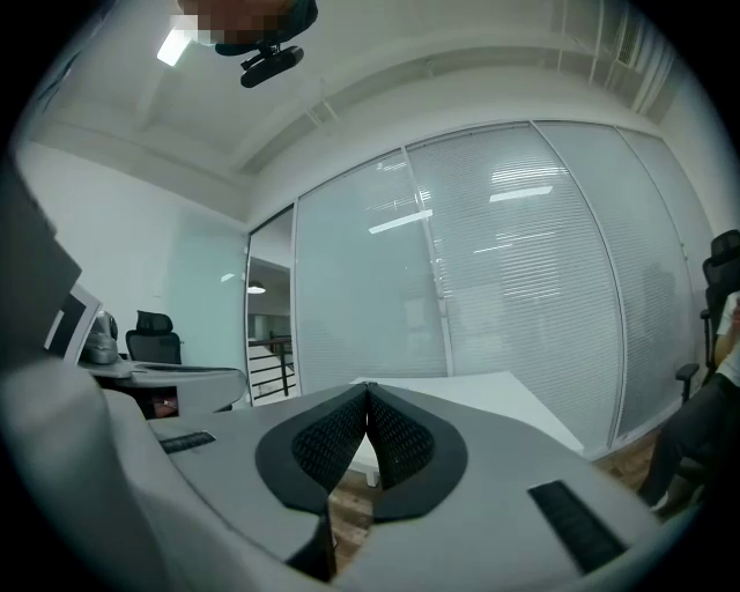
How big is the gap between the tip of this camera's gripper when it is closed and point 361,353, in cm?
97.8

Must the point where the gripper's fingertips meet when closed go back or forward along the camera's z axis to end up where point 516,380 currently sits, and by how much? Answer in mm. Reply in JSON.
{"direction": "forward", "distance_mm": 405}

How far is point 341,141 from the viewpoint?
4.629ft

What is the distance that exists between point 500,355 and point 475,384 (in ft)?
0.805

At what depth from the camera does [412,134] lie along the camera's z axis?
3.574 ft

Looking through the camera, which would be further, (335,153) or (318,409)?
(335,153)

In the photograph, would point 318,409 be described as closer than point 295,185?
Yes

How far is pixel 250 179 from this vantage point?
2.019m

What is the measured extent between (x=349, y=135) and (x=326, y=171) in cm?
47.7

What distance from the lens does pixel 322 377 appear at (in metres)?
1.132

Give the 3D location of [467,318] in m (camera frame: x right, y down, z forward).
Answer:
(0.483, 0.121, 0.803)

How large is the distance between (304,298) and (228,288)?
1072 millimetres

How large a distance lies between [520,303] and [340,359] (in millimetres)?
1077

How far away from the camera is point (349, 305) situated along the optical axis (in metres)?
1.111

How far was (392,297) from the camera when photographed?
39.25 inches

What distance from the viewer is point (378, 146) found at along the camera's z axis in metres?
1.209

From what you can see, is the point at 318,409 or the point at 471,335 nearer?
the point at 318,409

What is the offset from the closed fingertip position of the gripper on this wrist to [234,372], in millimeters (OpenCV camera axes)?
(-115, 17, 18)

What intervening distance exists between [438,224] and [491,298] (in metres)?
0.501

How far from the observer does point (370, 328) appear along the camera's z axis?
102.9 cm

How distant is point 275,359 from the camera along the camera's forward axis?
7.261 ft

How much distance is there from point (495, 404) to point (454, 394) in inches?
6.36

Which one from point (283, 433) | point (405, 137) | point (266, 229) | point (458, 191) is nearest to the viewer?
point (283, 433)

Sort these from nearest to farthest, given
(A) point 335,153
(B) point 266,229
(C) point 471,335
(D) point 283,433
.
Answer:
(D) point 283,433 → (C) point 471,335 → (A) point 335,153 → (B) point 266,229

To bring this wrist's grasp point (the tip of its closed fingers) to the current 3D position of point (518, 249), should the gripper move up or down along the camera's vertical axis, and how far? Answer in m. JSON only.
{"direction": "up", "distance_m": 0.287}

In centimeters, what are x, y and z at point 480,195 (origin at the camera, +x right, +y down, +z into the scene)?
(64.2, -57.7, 84.6)

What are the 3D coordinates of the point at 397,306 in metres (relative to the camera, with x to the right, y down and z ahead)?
(0.149, 0.072, 0.978)
